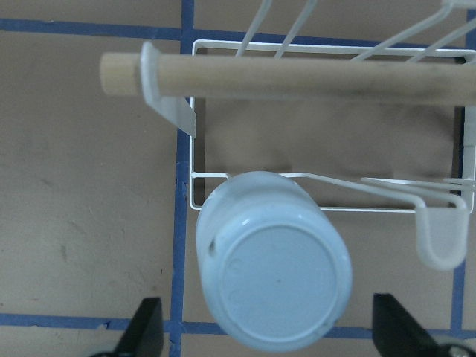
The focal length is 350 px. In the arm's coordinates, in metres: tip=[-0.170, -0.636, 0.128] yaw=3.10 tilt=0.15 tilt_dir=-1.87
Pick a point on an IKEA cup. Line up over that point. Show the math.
IKEA cup: at (274, 286)
Where the gripper would land: (264, 303)
Gap right in the picture ≈ 0.000 m
Gap up in the picture ≈ 0.017 m
Picture right, in the arm's axes = (cos(yaw), sin(yaw)) = (cos(3.10), sin(3.10)) = (-0.999, 0.042)
Picture up, in the arm's axes = (-sin(yaw), cos(yaw)) = (-0.042, -0.999)
Move = gap right * picture right + gap up * picture up = 0.000 * (-0.999, 0.042) + 0.017 * (-0.042, -0.999) = (-0.001, -0.017) m
New position = tip + move = (-0.170, -0.636) + (-0.001, -0.017) = (-0.171, -0.653) m
Distance to move = sqrt((-0.001)^2 + (-0.017)^2) = 0.017 m
Lined up before the move (within 0.02 m)? 0.017 < 0.02, so yes
